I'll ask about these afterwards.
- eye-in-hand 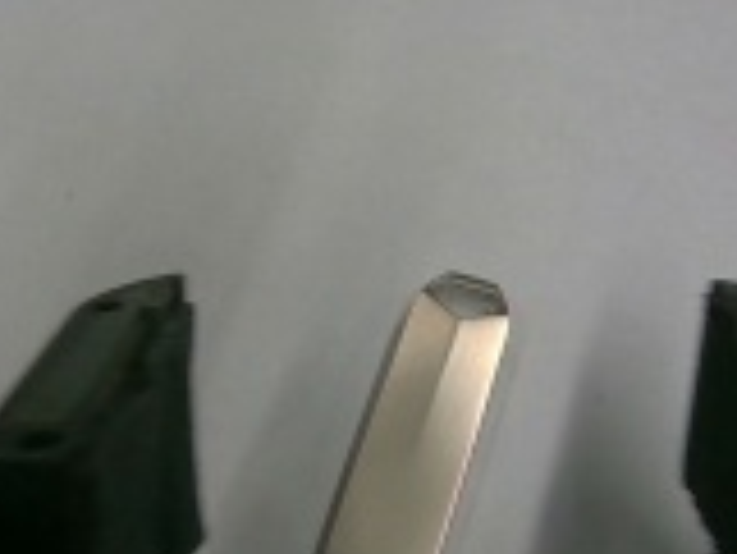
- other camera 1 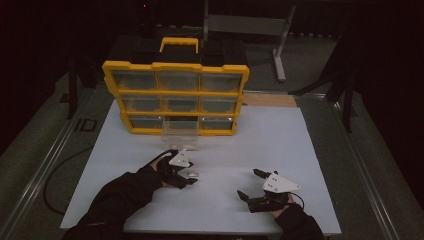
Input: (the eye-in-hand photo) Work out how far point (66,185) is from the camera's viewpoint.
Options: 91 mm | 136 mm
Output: 136 mm
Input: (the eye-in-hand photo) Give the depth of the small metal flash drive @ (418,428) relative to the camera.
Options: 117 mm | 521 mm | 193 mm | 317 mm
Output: 117 mm
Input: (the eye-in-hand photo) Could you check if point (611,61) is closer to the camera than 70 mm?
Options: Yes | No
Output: No
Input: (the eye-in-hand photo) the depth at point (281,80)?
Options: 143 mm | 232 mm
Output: 143 mm
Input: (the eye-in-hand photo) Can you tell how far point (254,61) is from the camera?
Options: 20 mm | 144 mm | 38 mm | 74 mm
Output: 144 mm
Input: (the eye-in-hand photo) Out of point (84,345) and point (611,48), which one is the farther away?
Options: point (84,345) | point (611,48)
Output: point (611,48)
